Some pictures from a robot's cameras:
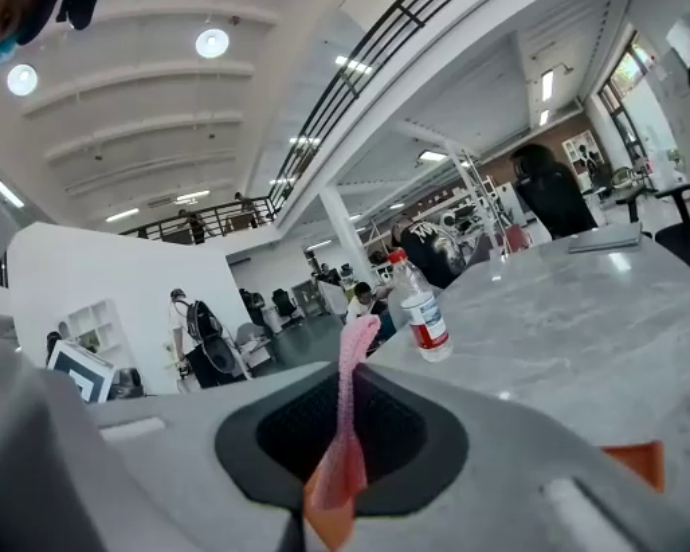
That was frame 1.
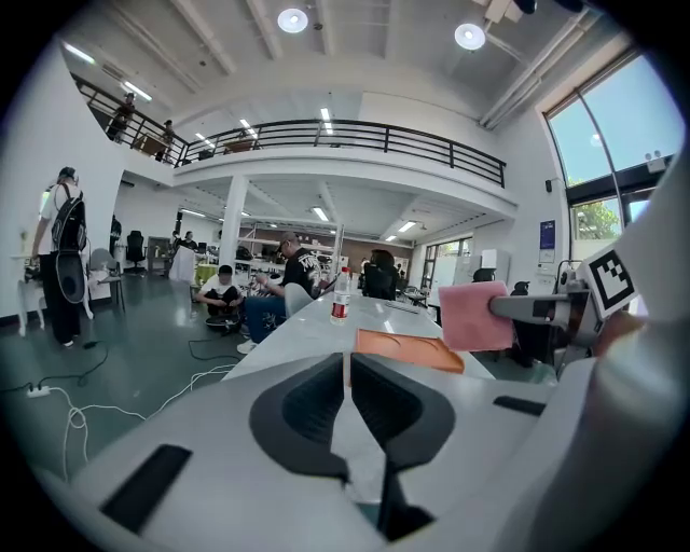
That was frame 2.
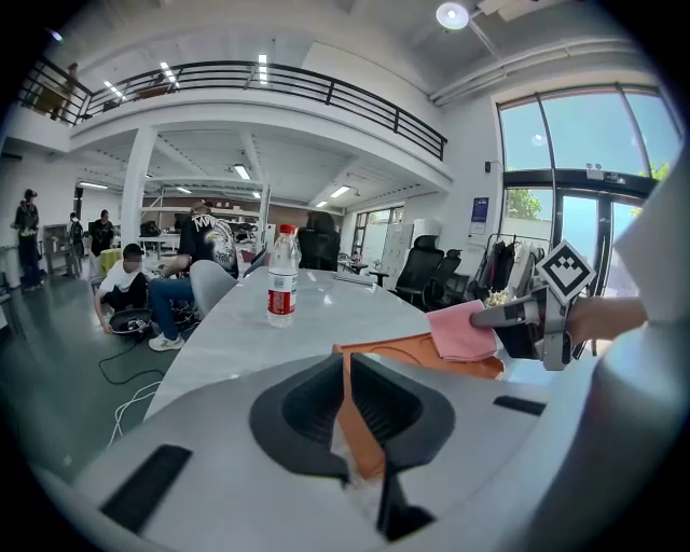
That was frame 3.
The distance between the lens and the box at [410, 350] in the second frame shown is 35cm.
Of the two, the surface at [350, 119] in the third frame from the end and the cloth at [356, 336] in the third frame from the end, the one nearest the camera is the cloth at [356, 336] in the third frame from the end.
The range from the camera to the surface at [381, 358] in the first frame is 47cm.
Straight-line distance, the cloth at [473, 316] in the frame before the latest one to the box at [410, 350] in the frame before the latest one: 19cm.
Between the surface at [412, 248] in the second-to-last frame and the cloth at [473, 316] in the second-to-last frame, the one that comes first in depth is the cloth at [473, 316] in the second-to-last frame.
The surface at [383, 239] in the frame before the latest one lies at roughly 565cm from the camera.
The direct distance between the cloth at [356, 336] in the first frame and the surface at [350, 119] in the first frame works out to 302cm.
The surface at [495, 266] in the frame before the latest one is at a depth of 242cm.
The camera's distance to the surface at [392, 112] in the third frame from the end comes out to 192cm.
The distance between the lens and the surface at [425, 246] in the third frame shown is 160cm.
